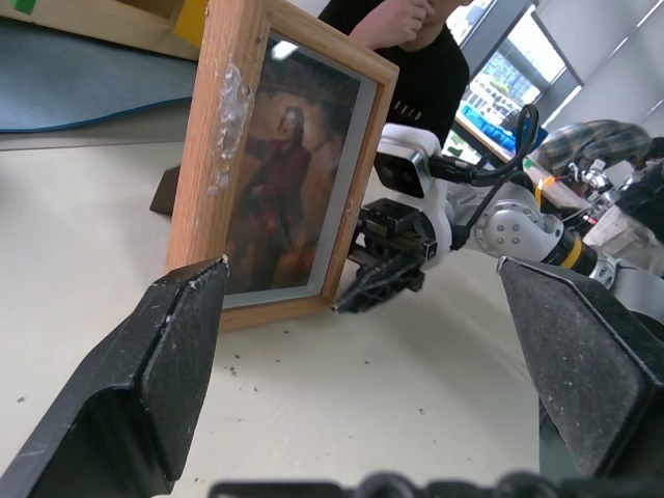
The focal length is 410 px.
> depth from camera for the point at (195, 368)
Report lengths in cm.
About 8 cm.
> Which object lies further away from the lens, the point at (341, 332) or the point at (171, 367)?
The point at (341, 332).
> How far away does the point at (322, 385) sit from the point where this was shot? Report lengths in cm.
About 26 cm.
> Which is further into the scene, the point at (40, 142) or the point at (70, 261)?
The point at (40, 142).
